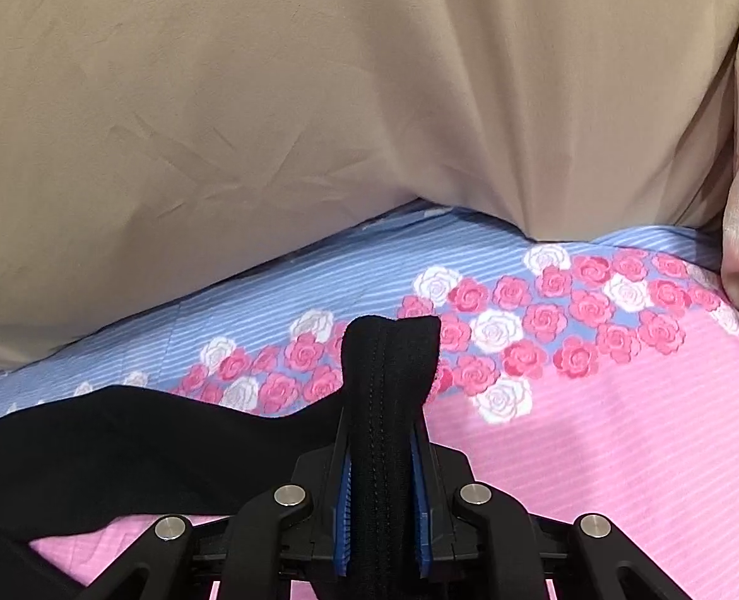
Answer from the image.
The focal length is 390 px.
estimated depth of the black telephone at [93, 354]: No black telephone in this image.
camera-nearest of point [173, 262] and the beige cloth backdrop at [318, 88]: The beige cloth backdrop at [318, 88].
